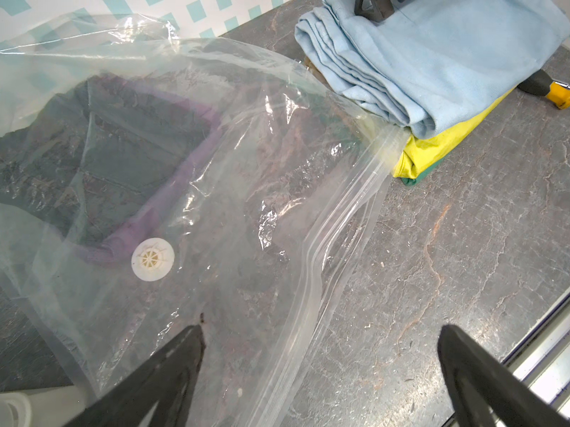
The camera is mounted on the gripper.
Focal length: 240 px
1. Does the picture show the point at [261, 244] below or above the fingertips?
above
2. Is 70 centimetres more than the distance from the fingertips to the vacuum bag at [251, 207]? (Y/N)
Y
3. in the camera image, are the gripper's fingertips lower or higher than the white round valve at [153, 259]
lower
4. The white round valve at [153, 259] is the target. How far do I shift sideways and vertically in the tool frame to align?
22.7 centimetres left / 12.4 centimetres down
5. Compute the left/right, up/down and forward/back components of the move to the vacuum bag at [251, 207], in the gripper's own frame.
9.5 centimetres left / 7.4 centimetres down / 25.8 centimetres forward
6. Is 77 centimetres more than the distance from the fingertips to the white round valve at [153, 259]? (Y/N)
Y
